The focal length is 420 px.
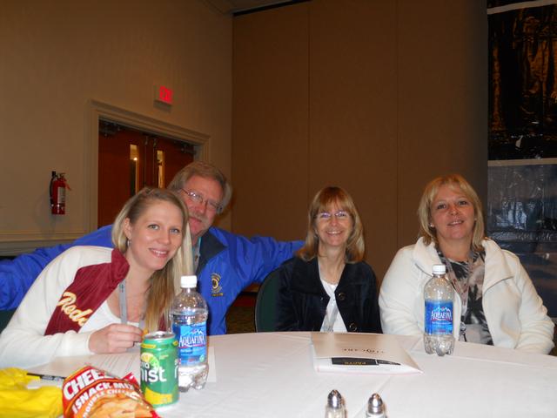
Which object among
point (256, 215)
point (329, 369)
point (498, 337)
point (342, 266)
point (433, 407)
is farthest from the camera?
point (256, 215)

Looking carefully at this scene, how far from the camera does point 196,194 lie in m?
2.28

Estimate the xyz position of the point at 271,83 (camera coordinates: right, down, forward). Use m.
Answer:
(-0.12, -2.00, 6.64)

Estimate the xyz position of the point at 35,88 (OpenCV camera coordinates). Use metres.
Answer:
(-2.29, -1.14, 3.94)

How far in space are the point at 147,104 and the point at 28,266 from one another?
3.79m

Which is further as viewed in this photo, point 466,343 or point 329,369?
point 466,343

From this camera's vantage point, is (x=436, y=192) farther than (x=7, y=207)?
No

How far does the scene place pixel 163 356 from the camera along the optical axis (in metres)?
0.91

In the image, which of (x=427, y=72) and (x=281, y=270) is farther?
(x=427, y=72)

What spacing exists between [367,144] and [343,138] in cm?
38

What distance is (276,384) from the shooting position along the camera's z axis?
44.1 inches

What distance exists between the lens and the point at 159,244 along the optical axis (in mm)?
1629

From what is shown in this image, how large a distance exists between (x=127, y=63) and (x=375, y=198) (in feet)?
12.1

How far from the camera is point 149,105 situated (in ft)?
17.3

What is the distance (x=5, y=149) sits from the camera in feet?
12.1

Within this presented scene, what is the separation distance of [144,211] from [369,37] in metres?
5.31

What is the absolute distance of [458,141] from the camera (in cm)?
550

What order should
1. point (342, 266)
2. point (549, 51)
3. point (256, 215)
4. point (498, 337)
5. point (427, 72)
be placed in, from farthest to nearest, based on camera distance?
point (256, 215) > point (427, 72) > point (549, 51) > point (342, 266) > point (498, 337)

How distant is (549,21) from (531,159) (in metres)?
1.56

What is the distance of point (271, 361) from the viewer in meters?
1.31

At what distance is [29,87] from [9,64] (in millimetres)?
242

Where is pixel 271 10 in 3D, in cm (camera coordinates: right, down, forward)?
(-12, -314, 662)

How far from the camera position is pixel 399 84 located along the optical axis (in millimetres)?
5824
